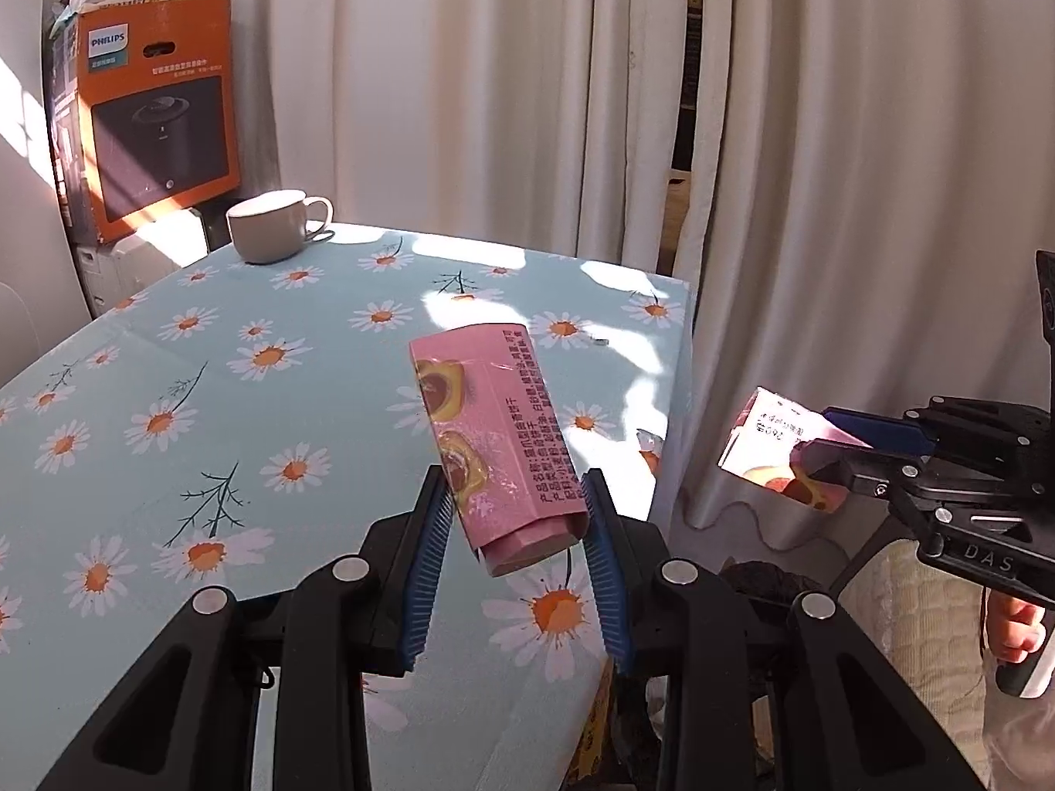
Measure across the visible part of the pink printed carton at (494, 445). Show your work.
Physical size ≈ 2.8 cm
Opposite edges: (442, 463), (557, 424)
Size in the image = √((557 − 442)² + (463 − 424)²) = 121 px
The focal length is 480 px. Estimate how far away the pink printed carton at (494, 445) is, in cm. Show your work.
Depth = focal length × physical size / size in the image = 480 × 2.8 / 121 = 11.1 cm
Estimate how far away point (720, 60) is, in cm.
57.9
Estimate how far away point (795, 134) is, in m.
0.591
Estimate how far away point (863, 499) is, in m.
0.861
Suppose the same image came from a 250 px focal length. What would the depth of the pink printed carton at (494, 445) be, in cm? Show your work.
Depth = focal length × physical size / size in the image = 250 × 2.8 / 121 = 5.8 cm
